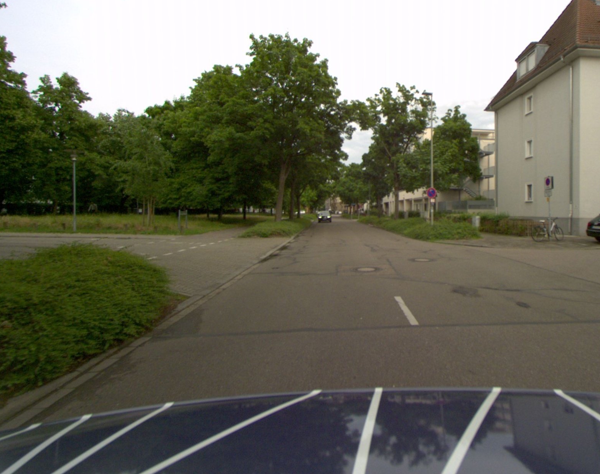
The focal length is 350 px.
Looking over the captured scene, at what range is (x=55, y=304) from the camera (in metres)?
4.49

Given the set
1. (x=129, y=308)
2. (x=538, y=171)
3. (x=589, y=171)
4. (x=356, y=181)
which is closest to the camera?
(x=129, y=308)

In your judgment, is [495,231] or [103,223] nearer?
[495,231]

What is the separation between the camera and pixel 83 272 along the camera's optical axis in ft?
17.8

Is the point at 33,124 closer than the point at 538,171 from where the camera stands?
No

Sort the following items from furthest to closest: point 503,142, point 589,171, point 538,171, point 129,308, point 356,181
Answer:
point 356,181 → point 503,142 → point 538,171 → point 589,171 → point 129,308

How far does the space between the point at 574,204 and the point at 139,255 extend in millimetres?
20512

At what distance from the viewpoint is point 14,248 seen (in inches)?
598

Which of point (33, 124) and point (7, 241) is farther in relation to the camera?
point (33, 124)

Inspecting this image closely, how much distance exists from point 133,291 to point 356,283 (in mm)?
4286

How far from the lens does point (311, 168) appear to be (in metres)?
32.6

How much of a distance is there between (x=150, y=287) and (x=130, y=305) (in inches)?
27.4

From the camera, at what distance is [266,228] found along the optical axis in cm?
2247

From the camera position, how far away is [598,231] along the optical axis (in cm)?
1274

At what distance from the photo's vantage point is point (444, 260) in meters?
10.7

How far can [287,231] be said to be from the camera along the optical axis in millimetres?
21732

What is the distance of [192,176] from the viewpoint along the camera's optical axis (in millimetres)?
31499

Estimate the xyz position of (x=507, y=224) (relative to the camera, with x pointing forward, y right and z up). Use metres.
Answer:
(18.31, 12.17, 0.64)

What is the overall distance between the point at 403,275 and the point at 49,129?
32.7 m

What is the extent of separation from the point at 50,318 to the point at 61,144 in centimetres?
3236

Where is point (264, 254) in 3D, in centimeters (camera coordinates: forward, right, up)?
(1374, -111, -64)

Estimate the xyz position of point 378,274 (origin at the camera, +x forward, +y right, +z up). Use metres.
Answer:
(8.82, 2.08, -0.96)

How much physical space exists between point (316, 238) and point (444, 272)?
12.9 meters
